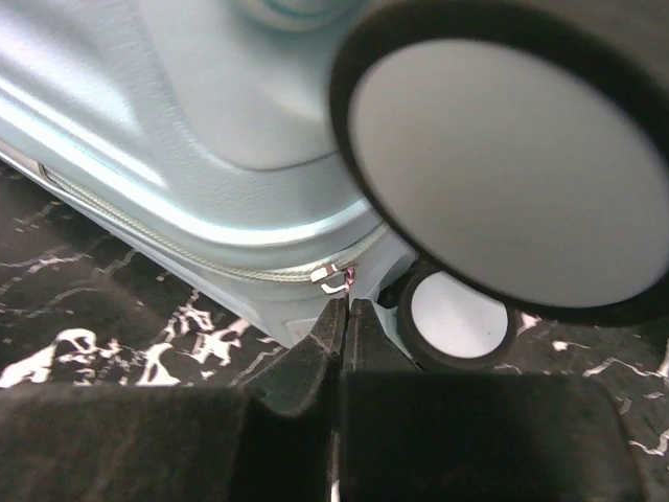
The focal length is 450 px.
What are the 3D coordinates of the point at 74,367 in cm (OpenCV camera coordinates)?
(-13.8, 6.3, 25.3)

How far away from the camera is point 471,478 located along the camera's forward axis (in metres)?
0.028

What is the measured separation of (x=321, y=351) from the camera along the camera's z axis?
0.096 m

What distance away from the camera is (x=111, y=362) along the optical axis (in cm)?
25.3

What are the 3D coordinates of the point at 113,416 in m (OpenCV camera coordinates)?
(-0.016, 0.012, 0.033)

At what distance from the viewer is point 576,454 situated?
2.9 centimetres

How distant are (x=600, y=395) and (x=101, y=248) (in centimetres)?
30.4

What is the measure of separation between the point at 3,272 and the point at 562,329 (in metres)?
0.329

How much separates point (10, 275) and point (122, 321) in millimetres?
80

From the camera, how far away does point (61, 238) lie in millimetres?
295

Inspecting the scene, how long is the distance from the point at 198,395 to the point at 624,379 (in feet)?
0.858

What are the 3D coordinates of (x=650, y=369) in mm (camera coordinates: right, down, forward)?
(172, 64, 229)

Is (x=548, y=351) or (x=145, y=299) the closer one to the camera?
(x=548, y=351)

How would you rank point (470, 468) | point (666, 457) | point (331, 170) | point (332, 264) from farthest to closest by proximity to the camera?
point (666, 457) > point (332, 264) > point (331, 170) > point (470, 468)

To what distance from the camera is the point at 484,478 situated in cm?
2.8

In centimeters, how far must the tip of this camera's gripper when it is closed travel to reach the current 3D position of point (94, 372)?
17.3

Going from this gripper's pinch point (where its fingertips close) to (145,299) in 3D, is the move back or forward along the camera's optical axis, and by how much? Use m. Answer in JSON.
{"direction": "forward", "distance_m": 0.121}

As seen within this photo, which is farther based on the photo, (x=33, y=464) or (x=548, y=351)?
(x=548, y=351)

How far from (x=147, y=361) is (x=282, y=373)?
0.633 ft

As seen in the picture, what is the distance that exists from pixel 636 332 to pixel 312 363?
23.1cm

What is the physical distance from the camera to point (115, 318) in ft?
0.872

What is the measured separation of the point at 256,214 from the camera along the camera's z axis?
0.408 feet

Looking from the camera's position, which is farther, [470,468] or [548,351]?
[548,351]

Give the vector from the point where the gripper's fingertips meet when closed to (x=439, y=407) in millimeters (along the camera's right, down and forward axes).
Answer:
(2, -8, -117)

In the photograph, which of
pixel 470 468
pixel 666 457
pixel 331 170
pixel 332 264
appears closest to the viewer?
pixel 470 468

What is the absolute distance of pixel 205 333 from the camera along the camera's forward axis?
0.845ft

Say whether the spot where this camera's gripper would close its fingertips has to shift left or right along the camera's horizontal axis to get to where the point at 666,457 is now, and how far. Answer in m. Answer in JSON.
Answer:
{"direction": "right", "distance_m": 0.159}
